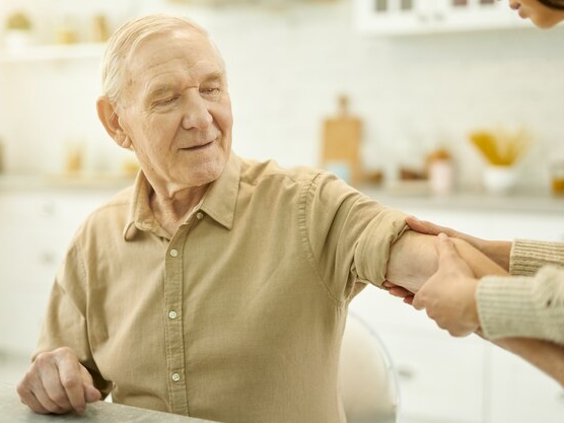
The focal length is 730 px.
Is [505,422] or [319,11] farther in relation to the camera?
[319,11]

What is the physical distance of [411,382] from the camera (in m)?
3.21

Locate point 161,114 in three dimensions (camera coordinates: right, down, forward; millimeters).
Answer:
(-225, -182, 1364)

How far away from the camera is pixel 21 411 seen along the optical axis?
1085mm

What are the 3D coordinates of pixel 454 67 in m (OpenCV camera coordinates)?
(0.88, -0.73, 3.72)

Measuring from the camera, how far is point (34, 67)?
4.94 metres

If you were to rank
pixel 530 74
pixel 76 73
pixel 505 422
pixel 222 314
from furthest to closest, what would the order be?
pixel 76 73, pixel 530 74, pixel 505 422, pixel 222 314

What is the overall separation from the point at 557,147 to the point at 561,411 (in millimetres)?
1292

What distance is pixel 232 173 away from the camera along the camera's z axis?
143 centimetres

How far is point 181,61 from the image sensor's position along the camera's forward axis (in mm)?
1324

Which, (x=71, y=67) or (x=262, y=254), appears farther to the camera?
(x=71, y=67)

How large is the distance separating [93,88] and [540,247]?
398cm

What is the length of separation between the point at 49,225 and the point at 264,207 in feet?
9.67

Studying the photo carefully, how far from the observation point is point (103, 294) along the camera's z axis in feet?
4.79

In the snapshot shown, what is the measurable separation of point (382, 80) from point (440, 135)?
0.43 metres

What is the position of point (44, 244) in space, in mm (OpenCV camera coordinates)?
(-1334, 188, 4080)

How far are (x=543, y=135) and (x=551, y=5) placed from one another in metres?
2.71

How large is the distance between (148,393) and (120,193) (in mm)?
456

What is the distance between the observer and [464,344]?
3068mm

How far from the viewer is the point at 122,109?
1432mm

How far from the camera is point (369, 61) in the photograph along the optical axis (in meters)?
3.91

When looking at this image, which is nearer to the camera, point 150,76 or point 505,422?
point 150,76

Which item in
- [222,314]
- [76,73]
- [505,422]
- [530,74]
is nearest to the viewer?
[222,314]
